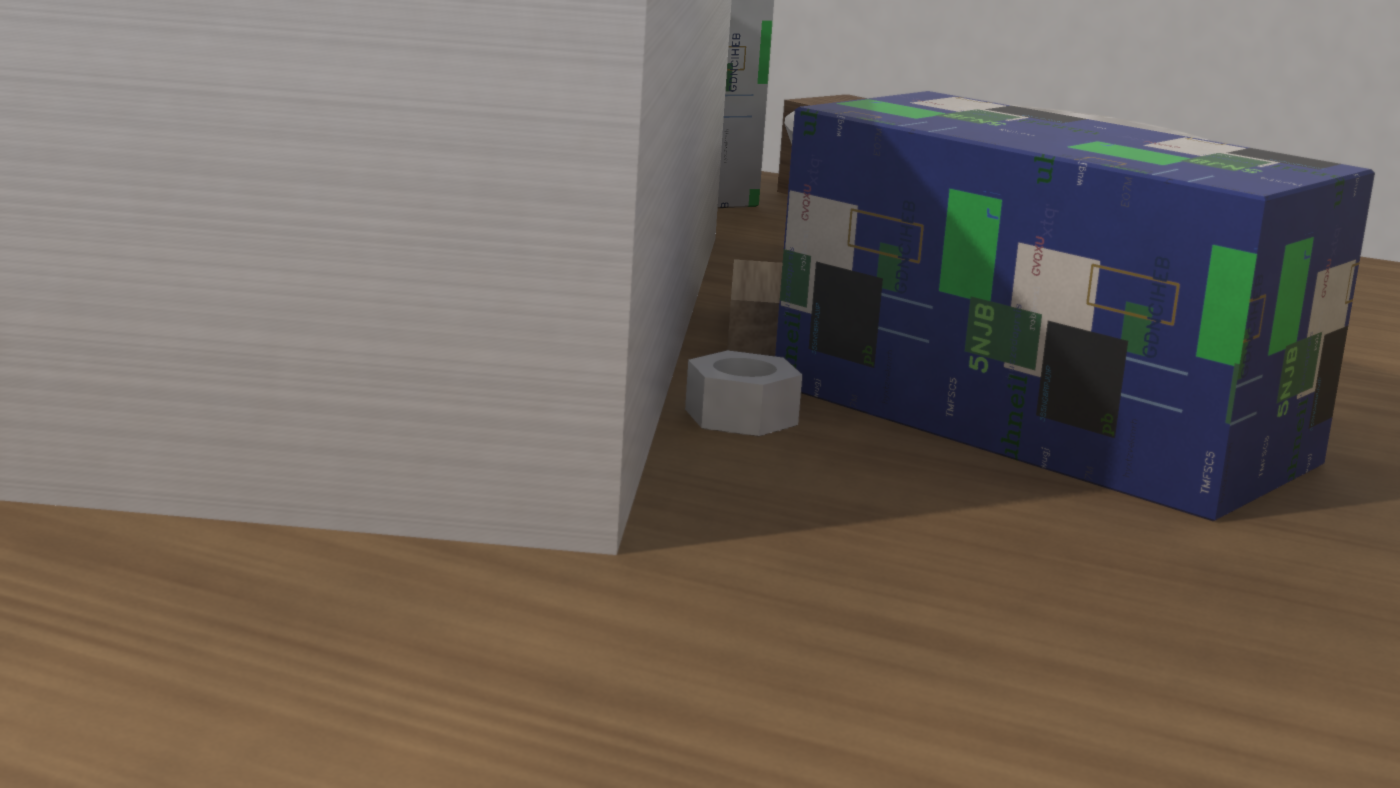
est. distance the box at (1073,291) to the block at (754,307): 12 cm
distance camera to the box at (1073,291): 44 cm
distance camera to the block at (754,307): 53 cm
the nut at (743,393) distance from lens: 47 cm
point (358,28) camera depth: 36 cm
